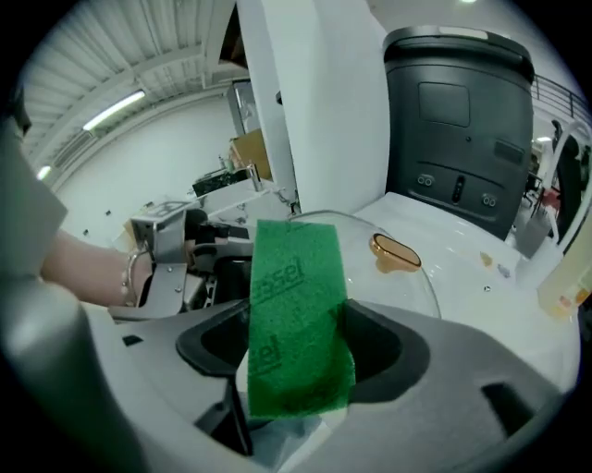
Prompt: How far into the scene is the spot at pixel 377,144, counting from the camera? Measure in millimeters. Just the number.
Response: 320

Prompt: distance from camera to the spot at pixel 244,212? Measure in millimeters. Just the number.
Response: 520

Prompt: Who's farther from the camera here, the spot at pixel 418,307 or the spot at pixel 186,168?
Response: spot at pixel 186,168

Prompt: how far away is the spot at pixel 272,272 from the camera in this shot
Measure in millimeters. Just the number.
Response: 84

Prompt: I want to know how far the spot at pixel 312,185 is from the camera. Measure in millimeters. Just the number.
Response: 412

